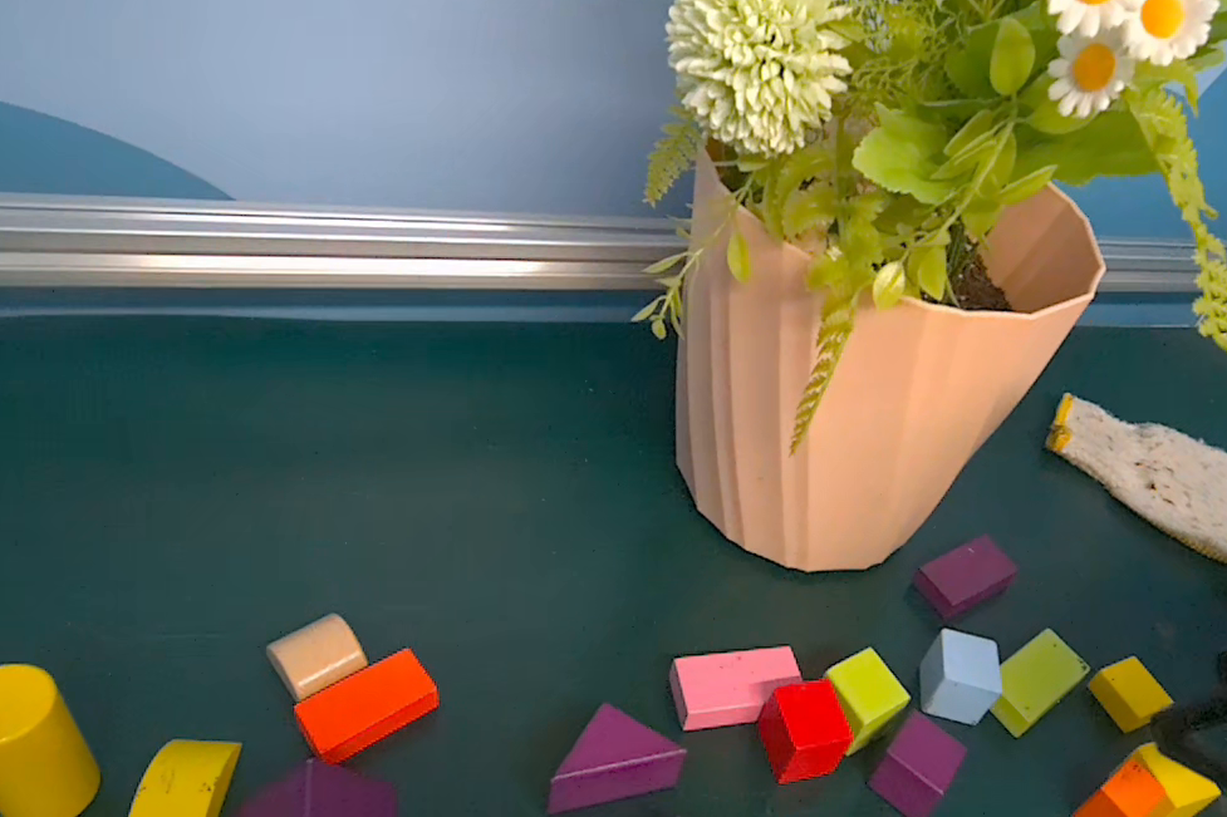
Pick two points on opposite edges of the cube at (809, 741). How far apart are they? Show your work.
True span ≈ 4.0 cm
Edge pixels: (788, 685), (822, 774)
Apparent span = √((822 − 788)² + (774 − 685)²) = 95 px
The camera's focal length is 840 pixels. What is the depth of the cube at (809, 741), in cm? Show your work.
Distance = focal length × true span / apparent span = 840 × 4.0 / 95 = 35.4 cm
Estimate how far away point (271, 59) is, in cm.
42.7
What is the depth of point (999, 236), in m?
0.457
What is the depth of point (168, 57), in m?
0.414
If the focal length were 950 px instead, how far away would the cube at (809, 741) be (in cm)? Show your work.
Distance = focal length × true span / apparent span = 950 × 4.0 / 95 = 40.0 cm
